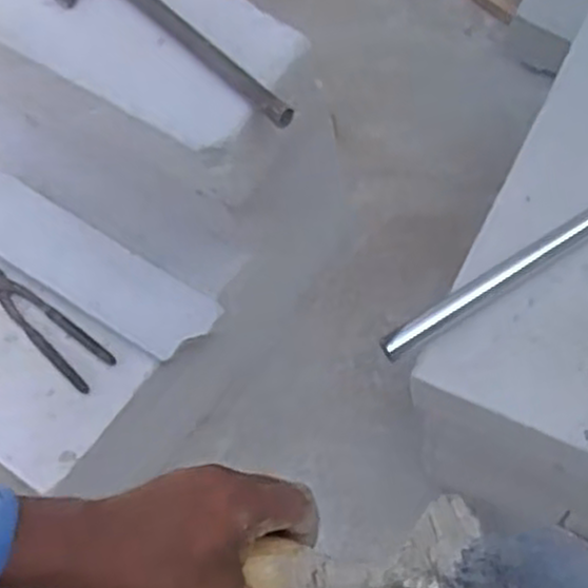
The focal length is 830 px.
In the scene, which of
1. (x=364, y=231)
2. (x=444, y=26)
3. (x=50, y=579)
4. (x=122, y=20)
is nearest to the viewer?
(x=50, y=579)

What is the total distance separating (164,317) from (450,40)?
763mm

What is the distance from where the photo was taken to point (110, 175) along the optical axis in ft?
3.860

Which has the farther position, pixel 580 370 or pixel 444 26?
pixel 444 26

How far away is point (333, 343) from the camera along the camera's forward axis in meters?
1.294

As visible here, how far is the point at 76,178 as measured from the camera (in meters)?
1.200

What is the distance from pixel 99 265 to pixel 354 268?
1.309 feet

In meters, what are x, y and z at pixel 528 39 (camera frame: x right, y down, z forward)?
(0.385, -0.413, 1.383)

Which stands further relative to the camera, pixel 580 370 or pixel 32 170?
pixel 32 170

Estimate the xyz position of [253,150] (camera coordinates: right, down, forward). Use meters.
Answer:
(-0.038, -0.141, 0.871)

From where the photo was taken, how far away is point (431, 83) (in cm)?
147.7

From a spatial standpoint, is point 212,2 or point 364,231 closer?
point 212,2

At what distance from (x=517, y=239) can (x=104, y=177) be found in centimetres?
61.2

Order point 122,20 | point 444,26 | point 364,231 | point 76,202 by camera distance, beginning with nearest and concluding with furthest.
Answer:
point 122,20 < point 76,202 < point 364,231 < point 444,26

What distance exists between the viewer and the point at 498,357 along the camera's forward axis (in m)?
0.745

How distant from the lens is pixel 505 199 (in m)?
0.821

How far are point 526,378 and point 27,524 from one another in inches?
18.97

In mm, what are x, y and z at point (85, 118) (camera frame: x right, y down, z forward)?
(-212, -178, 931)

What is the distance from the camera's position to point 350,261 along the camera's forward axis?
4.409 ft

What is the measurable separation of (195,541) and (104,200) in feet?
2.811

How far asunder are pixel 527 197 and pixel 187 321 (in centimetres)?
46.0

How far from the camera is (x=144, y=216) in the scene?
3.809 ft

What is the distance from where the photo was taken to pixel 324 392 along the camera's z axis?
125.9 centimetres
